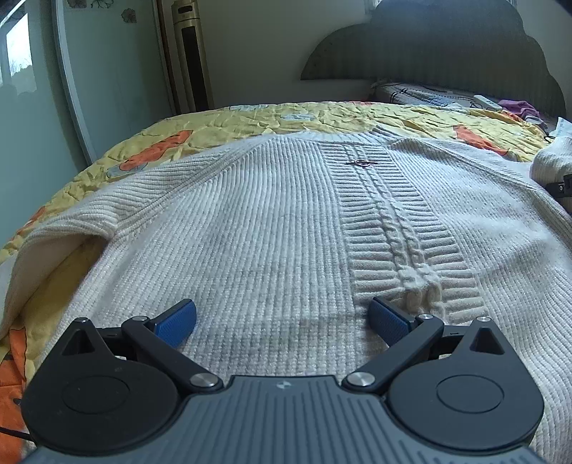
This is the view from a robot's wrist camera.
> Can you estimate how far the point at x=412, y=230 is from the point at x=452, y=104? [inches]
32.9
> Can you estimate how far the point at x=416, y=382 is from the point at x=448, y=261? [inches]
5.4
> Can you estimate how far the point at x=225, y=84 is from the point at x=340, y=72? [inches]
24.6
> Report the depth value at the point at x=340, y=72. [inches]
47.2
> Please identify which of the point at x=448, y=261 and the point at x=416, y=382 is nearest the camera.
point at x=416, y=382
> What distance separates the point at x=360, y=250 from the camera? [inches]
7.0
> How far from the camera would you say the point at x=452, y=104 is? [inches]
27.4
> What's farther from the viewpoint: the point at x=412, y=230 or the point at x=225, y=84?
point at x=225, y=84
